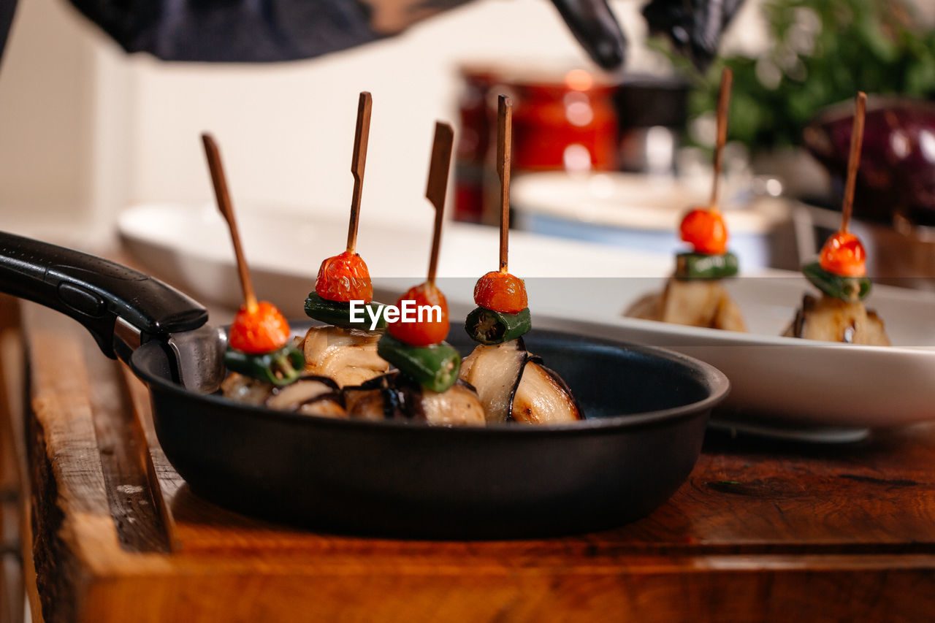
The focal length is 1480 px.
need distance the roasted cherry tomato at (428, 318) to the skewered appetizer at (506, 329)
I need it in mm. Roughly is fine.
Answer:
67 mm.
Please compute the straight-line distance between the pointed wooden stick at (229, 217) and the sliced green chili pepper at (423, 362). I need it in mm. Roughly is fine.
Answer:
93 mm.
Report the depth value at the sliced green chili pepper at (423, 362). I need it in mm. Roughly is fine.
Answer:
574 mm.
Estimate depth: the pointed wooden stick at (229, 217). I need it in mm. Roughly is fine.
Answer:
560 mm.
